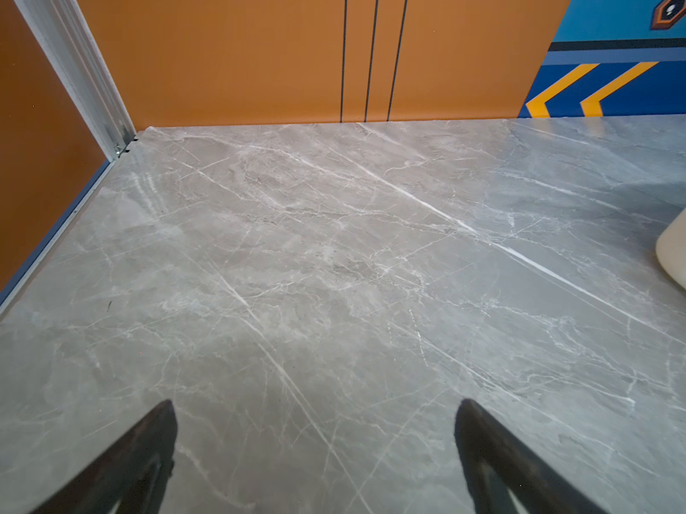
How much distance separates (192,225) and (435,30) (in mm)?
392

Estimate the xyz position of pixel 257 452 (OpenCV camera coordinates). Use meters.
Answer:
(-0.050, 0.105, 0.164)

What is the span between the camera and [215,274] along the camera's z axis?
24.1 cm

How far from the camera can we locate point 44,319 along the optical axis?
20.6cm

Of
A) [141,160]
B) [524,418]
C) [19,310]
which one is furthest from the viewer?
[141,160]

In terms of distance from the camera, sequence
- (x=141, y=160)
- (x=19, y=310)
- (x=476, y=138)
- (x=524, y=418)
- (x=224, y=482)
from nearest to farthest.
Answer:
(x=224, y=482) < (x=524, y=418) < (x=19, y=310) < (x=141, y=160) < (x=476, y=138)

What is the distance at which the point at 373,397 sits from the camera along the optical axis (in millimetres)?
187

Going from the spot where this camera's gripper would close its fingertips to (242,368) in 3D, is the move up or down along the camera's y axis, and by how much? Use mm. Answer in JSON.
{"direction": "down", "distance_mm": 22}

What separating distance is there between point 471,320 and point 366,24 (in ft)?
1.222

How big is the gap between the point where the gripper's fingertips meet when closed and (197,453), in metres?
0.116

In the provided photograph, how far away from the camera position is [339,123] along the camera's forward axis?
1.398ft

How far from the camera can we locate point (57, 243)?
26.0 cm

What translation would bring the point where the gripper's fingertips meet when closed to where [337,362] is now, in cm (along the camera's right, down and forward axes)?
(0.3, 1.8, 10.5)

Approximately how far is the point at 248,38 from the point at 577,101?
499 mm

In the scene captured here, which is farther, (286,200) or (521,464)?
(286,200)

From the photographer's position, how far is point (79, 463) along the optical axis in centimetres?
15.3

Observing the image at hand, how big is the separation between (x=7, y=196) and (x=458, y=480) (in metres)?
0.452

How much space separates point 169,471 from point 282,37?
450 mm

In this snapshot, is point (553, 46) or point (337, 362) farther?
point (553, 46)

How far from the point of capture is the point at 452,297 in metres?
0.238

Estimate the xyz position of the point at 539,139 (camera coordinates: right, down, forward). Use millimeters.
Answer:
(261, -148, 407)

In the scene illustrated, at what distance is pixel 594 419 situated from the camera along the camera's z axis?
186mm

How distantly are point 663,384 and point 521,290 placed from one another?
0.090 metres

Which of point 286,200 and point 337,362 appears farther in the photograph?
point 286,200

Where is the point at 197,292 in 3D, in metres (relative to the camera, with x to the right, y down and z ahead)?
(-0.121, 0.027, 0.230)

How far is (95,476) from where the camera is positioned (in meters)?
0.059

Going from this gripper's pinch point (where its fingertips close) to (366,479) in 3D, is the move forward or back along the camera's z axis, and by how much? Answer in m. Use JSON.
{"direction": "forward", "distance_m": 0.066}
